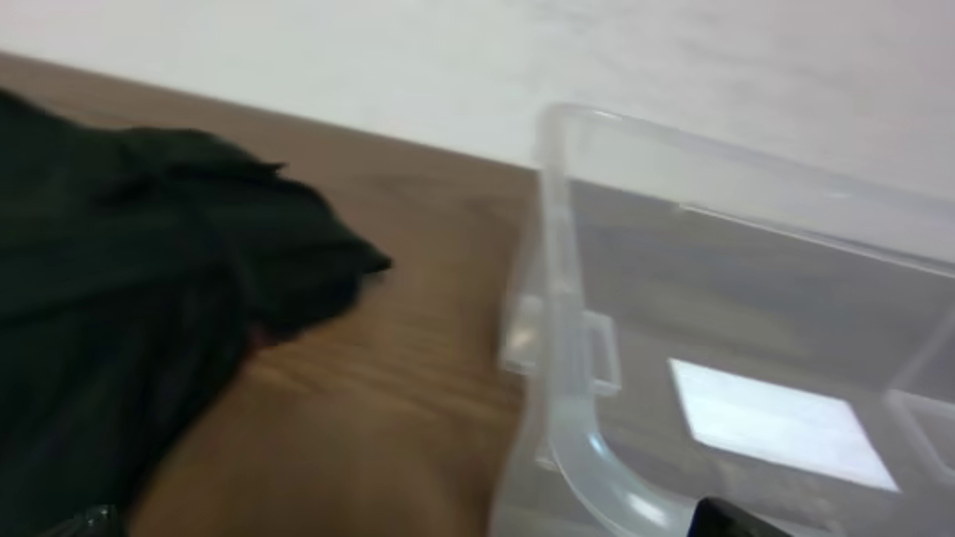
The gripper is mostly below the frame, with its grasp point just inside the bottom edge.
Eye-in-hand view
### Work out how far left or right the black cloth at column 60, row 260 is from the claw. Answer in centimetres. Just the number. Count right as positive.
-14.5

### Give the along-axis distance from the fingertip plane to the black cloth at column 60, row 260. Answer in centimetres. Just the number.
16.9

